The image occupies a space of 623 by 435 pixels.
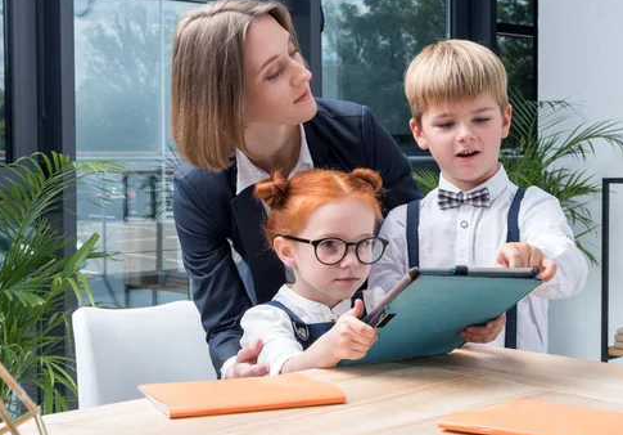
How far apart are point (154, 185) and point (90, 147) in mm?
254

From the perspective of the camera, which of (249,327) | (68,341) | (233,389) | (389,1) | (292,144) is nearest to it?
(233,389)

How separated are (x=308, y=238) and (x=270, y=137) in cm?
32

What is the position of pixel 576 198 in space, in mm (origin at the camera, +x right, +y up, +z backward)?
(1123, 79, -4074)

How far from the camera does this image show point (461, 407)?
1134mm

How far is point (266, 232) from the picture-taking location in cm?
172

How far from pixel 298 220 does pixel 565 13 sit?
9.37 feet

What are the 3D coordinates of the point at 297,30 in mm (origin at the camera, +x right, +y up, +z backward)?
(-55, 720, -3714)

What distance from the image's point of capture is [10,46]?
2.99 meters

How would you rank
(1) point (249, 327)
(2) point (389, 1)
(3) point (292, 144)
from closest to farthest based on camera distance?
(1) point (249, 327)
(3) point (292, 144)
(2) point (389, 1)

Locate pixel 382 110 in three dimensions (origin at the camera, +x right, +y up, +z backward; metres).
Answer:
(0.30, 0.45, -4.04)

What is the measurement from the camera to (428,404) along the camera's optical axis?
1150 millimetres

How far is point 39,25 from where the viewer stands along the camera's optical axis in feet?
9.93

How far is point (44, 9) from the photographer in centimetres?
303

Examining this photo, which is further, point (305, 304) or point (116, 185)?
point (116, 185)

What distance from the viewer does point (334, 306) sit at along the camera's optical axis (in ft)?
5.41

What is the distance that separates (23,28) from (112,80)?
34 centimetres

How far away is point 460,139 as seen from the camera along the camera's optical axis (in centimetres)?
178

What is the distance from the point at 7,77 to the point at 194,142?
4.80 feet

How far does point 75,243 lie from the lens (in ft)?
10.1

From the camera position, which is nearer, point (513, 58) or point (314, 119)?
point (314, 119)

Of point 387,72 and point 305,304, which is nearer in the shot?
point 305,304

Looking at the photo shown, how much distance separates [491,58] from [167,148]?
169 centimetres
